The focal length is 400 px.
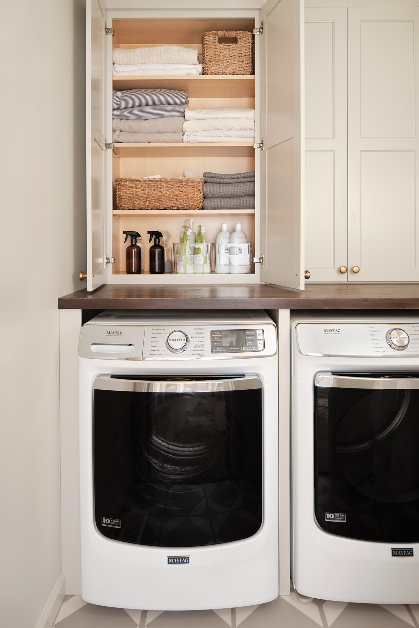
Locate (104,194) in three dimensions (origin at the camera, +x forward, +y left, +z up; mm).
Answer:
(1862, 492, 559)

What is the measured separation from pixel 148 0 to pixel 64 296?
4.77 ft

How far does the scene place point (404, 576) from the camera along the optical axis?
127 centimetres

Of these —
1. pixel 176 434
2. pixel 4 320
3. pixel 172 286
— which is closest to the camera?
pixel 4 320

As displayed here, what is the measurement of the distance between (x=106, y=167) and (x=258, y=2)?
1027 mm

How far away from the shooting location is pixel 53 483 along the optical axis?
4.19ft

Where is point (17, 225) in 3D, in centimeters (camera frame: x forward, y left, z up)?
(102, 49, 23)

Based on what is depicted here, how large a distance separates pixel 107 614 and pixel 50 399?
741mm

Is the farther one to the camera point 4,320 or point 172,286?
point 172,286

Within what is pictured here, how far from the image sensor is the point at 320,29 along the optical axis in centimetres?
185

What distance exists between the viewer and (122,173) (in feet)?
7.04

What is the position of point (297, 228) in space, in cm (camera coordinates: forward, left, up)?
(153, -34, 33)

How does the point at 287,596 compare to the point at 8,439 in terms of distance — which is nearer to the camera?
the point at 8,439

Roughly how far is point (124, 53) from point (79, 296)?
4.20ft

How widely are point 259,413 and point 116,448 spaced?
1.50ft

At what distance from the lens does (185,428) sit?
122 cm

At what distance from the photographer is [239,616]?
1308 millimetres

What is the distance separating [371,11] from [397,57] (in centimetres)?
24

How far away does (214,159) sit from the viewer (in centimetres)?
213

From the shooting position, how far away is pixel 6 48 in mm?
949

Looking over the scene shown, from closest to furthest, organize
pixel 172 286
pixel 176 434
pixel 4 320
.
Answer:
pixel 4 320
pixel 176 434
pixel 172 286

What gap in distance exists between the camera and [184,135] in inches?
76.0

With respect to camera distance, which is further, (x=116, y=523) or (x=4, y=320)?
(x=116, y=523)
